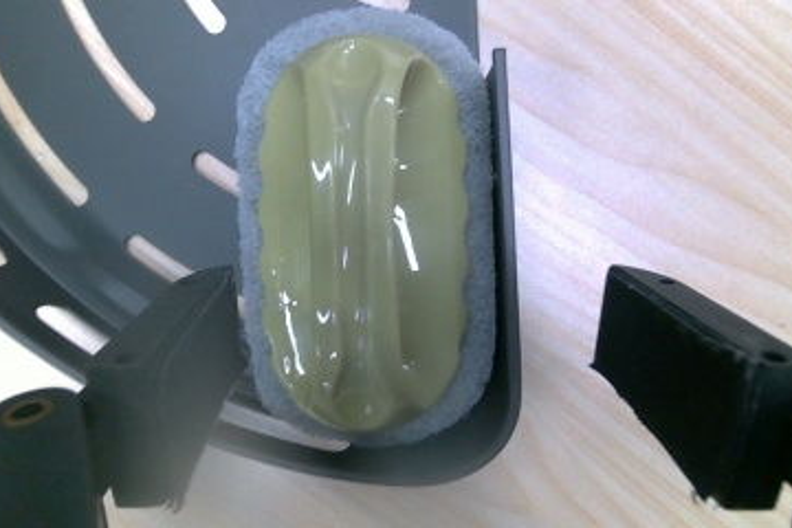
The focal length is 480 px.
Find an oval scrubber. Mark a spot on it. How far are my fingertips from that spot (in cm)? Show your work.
Where the fingertips would meet: pixel (413, 291), depth ~ 11.2 cm
Oval scrubber: pixel (368, 320), depth ~ 12.5 cm
Forward = object depth - fingertip depth = 12.5 - 11.2 = 1.3 cm
Right of the fingertips ~ -1.1 cm
Down from the fingertips ~ 0.8 cm
Straight-line distance = sqrt(forward**2 + right**2 + down**2) = sqrt(1.3**2 + (-1.1)**2 + 0.8**2) = 1.9 cm
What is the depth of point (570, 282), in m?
0.174
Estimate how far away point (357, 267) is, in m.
0.125
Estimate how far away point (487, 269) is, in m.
0.148
